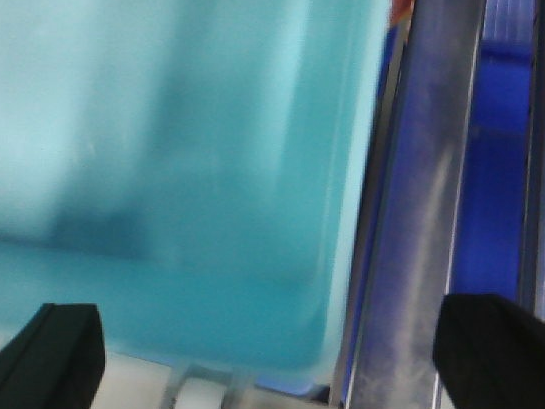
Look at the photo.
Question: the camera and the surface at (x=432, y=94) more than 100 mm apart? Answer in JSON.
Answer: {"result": true}

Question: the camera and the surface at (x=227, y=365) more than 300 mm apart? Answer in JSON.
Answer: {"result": false}

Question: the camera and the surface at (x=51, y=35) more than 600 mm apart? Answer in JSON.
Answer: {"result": false}

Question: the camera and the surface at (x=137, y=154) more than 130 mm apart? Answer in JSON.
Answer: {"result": true}

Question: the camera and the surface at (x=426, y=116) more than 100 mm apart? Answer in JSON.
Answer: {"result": true}

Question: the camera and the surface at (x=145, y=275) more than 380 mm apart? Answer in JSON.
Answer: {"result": false}

